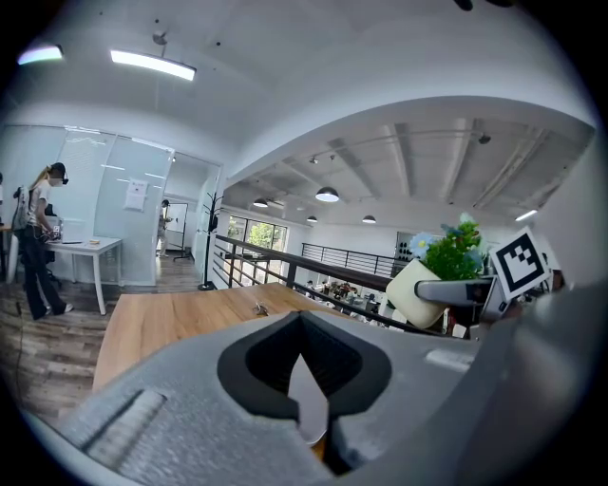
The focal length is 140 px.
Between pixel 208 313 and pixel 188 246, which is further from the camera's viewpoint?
pixel 188 246

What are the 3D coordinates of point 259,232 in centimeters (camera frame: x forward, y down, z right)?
(675.9, -43.8, -200.4)

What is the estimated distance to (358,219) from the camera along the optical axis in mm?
6397

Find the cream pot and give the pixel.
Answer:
(409, 295)

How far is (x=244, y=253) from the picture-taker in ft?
22.166

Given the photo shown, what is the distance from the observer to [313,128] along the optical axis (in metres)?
1.144

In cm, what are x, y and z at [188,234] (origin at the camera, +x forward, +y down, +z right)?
(406.4, -20.7, -374.5)

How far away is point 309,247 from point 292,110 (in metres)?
6.781

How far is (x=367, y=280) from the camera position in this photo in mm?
769

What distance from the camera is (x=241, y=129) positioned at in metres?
2.533

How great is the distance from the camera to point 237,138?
2540 millimetres

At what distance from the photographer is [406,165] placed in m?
3.366

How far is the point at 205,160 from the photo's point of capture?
2.220 metres

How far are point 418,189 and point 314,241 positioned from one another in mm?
5303

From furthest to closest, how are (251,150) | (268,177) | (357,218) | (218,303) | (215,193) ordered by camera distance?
(357,218) > (268,177) > (215,193) > (251,150) > (218,303)

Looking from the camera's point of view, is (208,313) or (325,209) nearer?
(208,313)

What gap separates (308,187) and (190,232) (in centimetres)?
469.1

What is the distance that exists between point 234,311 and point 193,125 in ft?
10.890
